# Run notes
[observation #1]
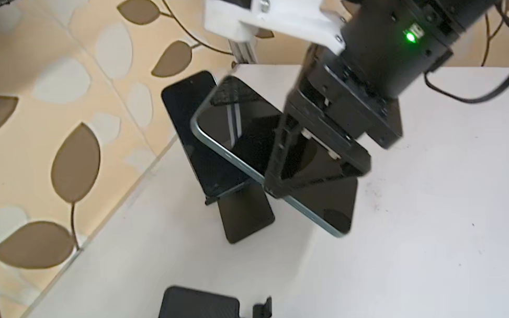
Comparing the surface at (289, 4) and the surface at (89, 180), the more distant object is the surface at (89, 180).
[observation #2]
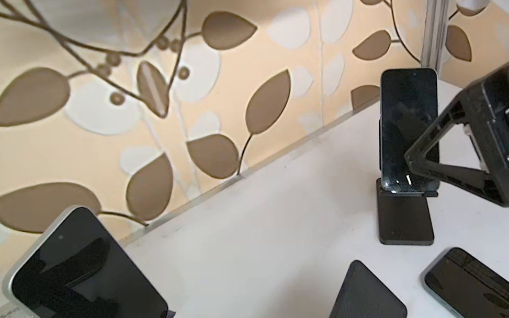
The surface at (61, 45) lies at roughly 429 millimetres from the camera.
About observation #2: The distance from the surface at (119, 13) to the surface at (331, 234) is 364 millimetres.
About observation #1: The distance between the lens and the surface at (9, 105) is 532 millimetres.
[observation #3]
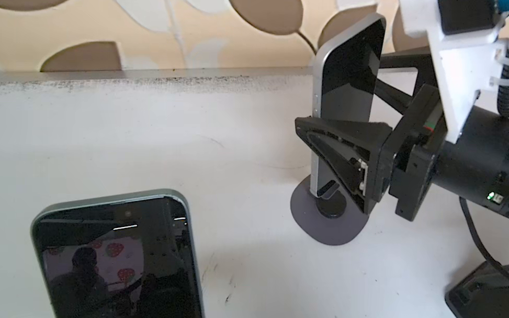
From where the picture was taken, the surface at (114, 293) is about 201 millimetres away.
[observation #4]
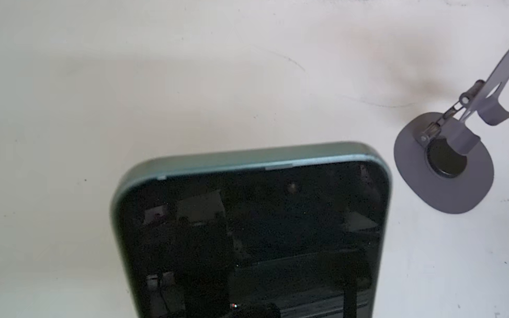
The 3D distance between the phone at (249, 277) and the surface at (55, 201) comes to 206 millimetres.
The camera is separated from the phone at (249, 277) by 100 millimetres.
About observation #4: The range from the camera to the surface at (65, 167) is 271 millimetres.
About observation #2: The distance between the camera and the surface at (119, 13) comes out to 441 millimetres.
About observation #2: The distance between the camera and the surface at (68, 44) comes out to 430 millimetres.
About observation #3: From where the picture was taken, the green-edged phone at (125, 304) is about 203 millimetres away.
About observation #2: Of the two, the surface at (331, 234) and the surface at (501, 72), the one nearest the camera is the surface at (501, 72).
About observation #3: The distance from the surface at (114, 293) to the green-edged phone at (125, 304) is 9 millimetres.
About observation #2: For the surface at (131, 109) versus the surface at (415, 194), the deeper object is the surface at (131, 109).
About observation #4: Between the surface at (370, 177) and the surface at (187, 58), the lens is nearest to the surface at (370, 177).
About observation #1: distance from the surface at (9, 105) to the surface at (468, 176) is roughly 614 millimetres
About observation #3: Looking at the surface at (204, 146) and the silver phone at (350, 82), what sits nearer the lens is the silver phone at (350, 82).
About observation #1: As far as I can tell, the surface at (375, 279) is 377 millimetres from the camera.
